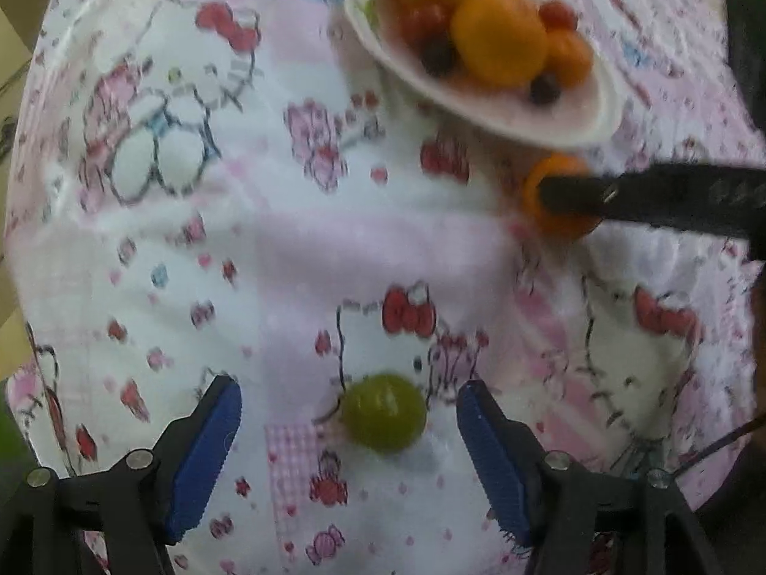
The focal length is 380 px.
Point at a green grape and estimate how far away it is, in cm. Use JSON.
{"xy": [384, 412], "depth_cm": 12.6}
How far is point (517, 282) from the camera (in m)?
0.172
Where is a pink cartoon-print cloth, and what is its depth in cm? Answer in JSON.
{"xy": [228, 193], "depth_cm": 14.5}
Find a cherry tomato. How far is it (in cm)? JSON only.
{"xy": [422, 24], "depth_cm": 18.3}
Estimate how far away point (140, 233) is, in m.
0.134
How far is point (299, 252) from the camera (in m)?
0.148
